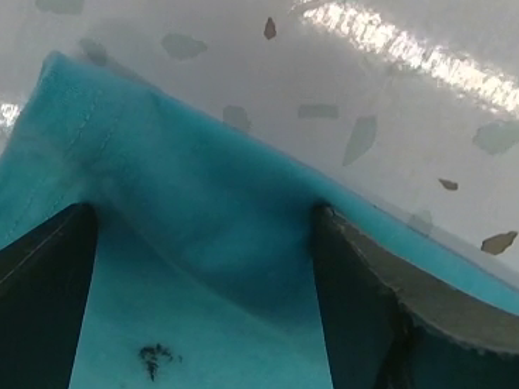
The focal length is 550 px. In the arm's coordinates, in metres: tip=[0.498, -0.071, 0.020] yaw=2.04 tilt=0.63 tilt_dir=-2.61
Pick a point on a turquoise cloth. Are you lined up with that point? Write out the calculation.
Turquoise cloth: at (202, 268)
Where the gripper would land if it went straight down: (202, 214)
Offset right in the image ≈ -0.001 m
Offset up in the image ≈ -0.017 m
Image right, in the arm's axes = (cos(yaw), sin(yaw)) = (cos(2.04), sin(2.04)) = (-0.452, 0.892)
Image up, in the arm's axes = (-sin(yaw), cos(yaw)) = (-0.892, -0.452)
Move = offset right × image right + offset up × image up = -0.001 × (-0.452, 0.892) + (-0.017) × (-0.892, -0.452) = (0.016, 0.007) m
New position = tip + move = (0.498, -0.071) + (0.016, 0.007) = (0.514, -0.064) m
Distance to move = √(0.016² + 0.007²) = 0.017 m
Lined up (within 0.02 m)? 0.017 < 0.02, so yes
